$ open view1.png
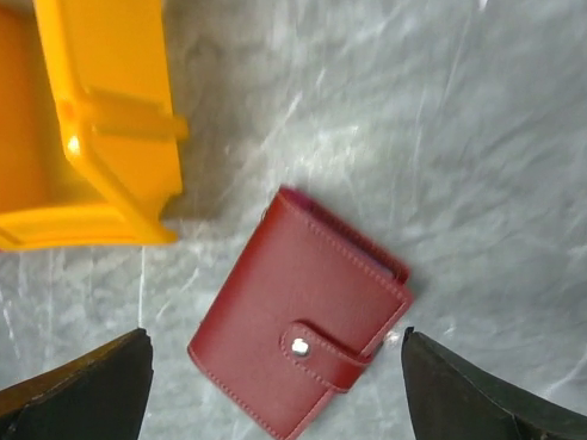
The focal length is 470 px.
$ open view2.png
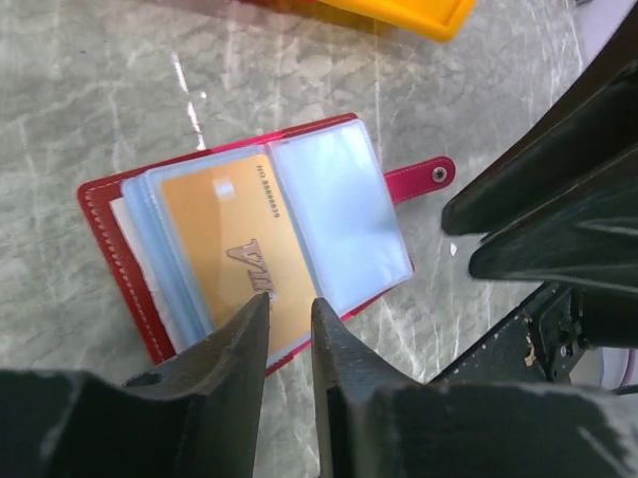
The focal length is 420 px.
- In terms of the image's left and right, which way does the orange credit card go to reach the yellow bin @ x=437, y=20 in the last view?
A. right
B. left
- A
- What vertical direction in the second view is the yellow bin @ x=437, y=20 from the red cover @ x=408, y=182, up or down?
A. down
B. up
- B
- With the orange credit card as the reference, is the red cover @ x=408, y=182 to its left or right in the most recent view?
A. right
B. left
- A
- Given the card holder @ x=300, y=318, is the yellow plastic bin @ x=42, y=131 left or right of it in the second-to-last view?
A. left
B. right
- A
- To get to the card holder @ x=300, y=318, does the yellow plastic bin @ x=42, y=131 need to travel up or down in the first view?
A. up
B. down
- B
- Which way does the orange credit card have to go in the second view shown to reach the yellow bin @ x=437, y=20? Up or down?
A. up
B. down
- A
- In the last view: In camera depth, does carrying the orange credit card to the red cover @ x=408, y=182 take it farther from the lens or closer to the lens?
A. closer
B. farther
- B
